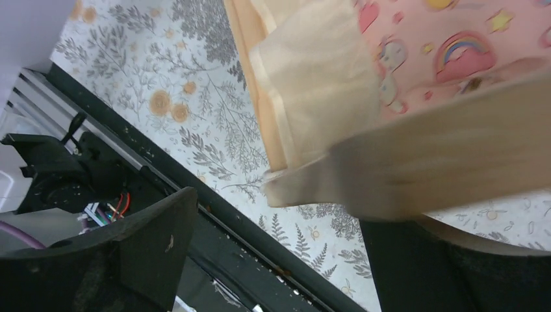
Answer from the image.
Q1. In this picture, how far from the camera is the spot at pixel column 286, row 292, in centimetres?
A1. 35.4 cm

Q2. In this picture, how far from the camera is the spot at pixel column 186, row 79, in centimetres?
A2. 40.9 cm

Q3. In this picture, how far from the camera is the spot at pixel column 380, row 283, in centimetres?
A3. 11.7 cm

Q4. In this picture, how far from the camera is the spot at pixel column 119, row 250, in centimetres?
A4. 7.8 cm

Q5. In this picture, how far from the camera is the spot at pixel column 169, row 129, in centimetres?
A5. 41.6 cm

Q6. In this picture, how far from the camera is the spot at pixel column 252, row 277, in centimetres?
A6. 36.9 cm

